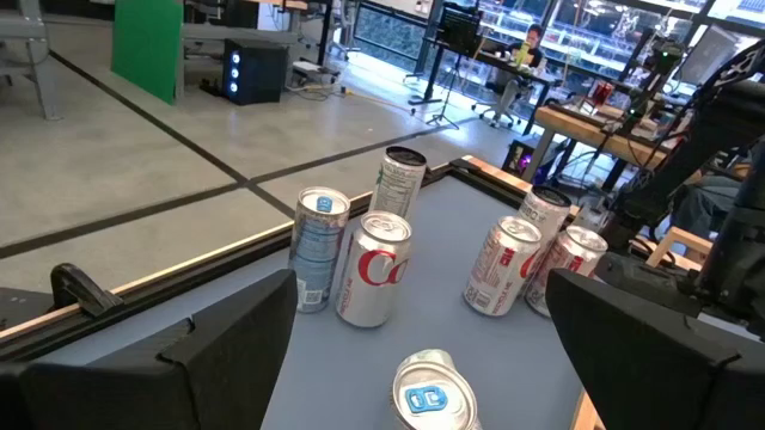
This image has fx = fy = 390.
In which direction and by how much should the end effector translate sideways to align with the blue-tabbed can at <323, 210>? (in centimeters) Round it. Leave out the unit. Use signs: + is right.
=> -7
Right or left: which way to slide the gripper toward the silver lid at <384, 225>?
=> left
How much does the wrist need to advance for the fingertips to be even with the blue-tabbed can? (in centimeters) Round it. Leave out the unit.
=> 27
